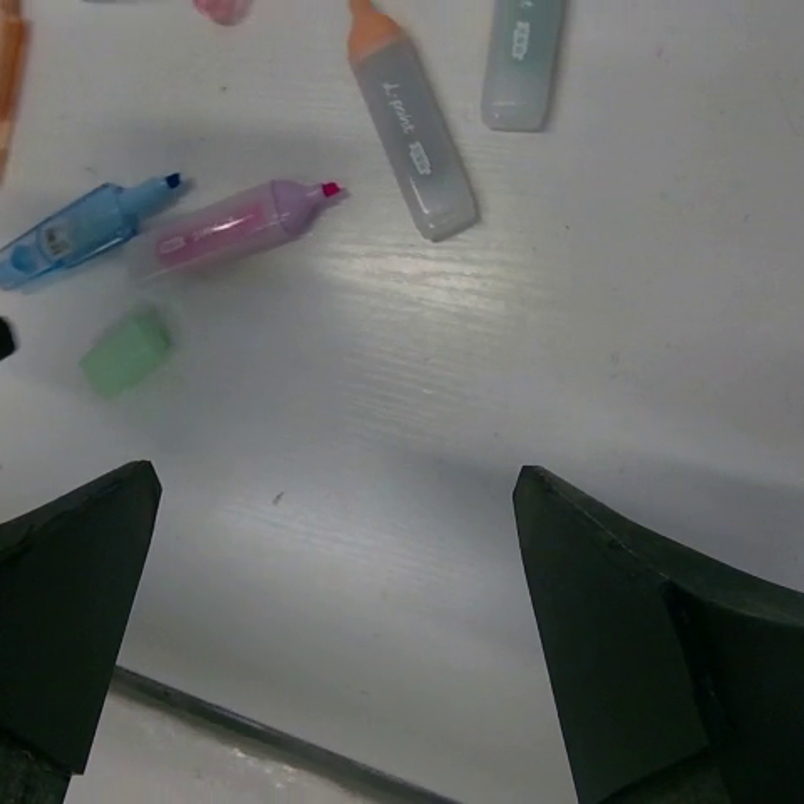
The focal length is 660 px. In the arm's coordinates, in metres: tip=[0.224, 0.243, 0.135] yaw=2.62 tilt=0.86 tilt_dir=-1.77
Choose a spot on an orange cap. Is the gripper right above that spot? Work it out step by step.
Orange cap: at (374, 29)
Where the gripper would land: (452, 426)
Offset right in the image ≈ -0.028 m
Offset up in the image ≈ 0.153 m
Image right, in the arm's axes = (cos(yaw), sin(yaw)) = (cos(2.62), sin(2.62)) = (-0.867, 0.498)
Image up, in the arm's axes = (-sin(yaw), cos(yaw)) = (-0.498, -0.867)
Move = offset right × image right + offset up × image up = -0.028 × (-0.867, 0.498) + 0.153 × (-0.498, -0.867) = (-0.052, -0.147) m
Goal = tip + move = (0.224, 0.243) + (-0.052, -0.147) = (0.172, 0.096) m
Length of the move = √((-0.052)² + (-0.147)²) = 0.156 m
Lined up (within 0.02 m)? 0.156 ≥ 0.02, so no
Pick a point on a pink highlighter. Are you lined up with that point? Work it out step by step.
Pink highlighter: at (273, 213)
Where the gripper would land: (452, 426)
Offset right in the image ≈ -0.071 m
Offset up in the image ≈ 0.086 m
Image right, in the arm's axes = (cos(yaw), sin(yaw)) = (cos(2.62), sin(2.62)) = (-0.867, 0.498)
Image up, in the arm's axes = (-sin(yaw), cos(yaw)) = (-0.498, -0.867)
Move = offset right × image right + offset up × image up = -0.071 × (-0.867, 0.498) + 0.086 × (-0.498, -0.867) = (0.019, -0.110) m
Goal = tip + move = (0.224, 0.243) + (0.019, -0.110) = (0.243, 0.133) m
Length of the move = √(0.019² + (-0.110)²) = 0.112 m
Lined up (within 0.02 m)? 0.112 ≥ 0.02, so no
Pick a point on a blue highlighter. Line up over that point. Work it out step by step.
Blue highlighter: at (99, 221)
Where the gripper would land: (452, 426)
Offset right in the image ≈ -0.158 m
Offset up in the image ≈ 0.088 m
Image right, in the arm's axes = (cos(yaw), sin(yaw)) = (cos(2.62), sin(2.62)) = (-0.867, 0.498)
Image up, in the arm's axes = (-sin(yaw), cos(yaw)) = (-0.498, -0.867)
Move = offset right × image right + offset up × image up = -0.158 × (-0.867, 0.498) + 0.088 × (-0.498, -0.867) = (0.093, -0.155) m
Goal = tip + move = (0.224, 0.243) + (0.093, -0.155) = (0.317, 0.088) m
Length of the move = √(0.093² + (-0.155)²) = 0.181 m
Lined up before the move (within 0.02 m)? 0.181 ≥ 0.02, so no
